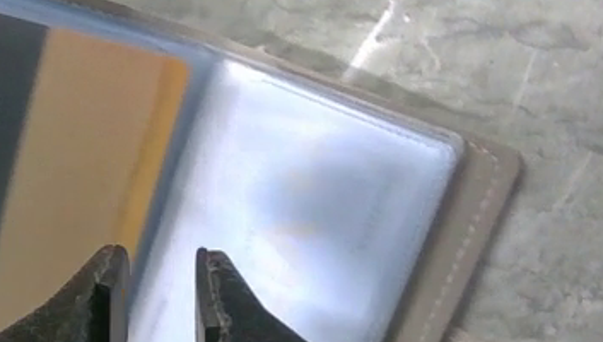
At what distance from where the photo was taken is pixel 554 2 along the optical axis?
161 mm

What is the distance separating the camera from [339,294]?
0.573 feet

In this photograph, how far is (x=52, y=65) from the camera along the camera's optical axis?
161 millimetres

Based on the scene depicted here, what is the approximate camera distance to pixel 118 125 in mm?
174

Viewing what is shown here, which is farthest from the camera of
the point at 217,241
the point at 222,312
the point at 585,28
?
the point at 217,241

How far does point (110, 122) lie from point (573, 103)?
0.330ft

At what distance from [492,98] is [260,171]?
0.055 meters

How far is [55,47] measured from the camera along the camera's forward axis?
160 mm

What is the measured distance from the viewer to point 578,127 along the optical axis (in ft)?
0.526

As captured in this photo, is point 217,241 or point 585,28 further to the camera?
point 217,241

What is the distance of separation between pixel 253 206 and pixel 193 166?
0.063 feet

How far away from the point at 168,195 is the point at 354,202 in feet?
0.164

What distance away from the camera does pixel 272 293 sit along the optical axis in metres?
0.181

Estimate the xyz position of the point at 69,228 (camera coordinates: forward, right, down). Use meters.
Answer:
(0.175, -0.057, 0.014)

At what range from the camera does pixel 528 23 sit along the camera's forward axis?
0.163 m

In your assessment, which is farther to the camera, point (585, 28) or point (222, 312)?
point (585, 28)

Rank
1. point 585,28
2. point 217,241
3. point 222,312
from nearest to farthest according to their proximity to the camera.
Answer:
point 222,312 → point 585,28 → point 217,241

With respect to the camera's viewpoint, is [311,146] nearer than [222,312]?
No

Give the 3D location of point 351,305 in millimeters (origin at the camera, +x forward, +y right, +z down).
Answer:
(174, 11, 31)

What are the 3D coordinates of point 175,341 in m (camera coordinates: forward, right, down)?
(0.201, -0.035, 0.047)

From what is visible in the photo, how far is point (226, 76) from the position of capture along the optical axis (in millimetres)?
183

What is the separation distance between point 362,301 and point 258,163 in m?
0.040
